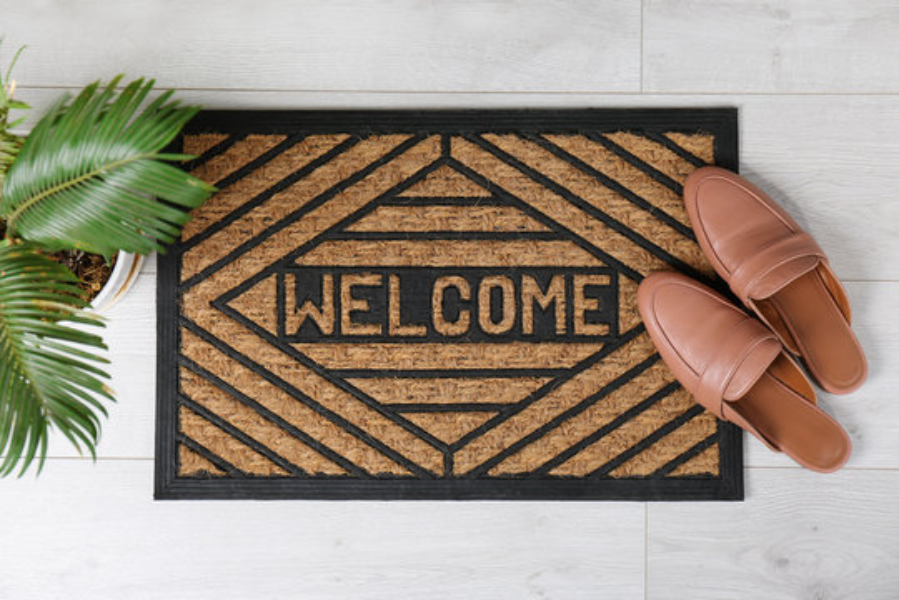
(1) how far away is the brown leather loafer @ <776, 274> from the camera in this shot
Solution: 81.1 centimetres.
(2) Work out how far the leather strap on loafer @ <776, 267> is from the camera's viewpoint.
Solution: 80.9 centimetres.
(3) What's the depth of the coir doormat @ <437, 309> in this frame?
Solution: 85.1 centimetres.
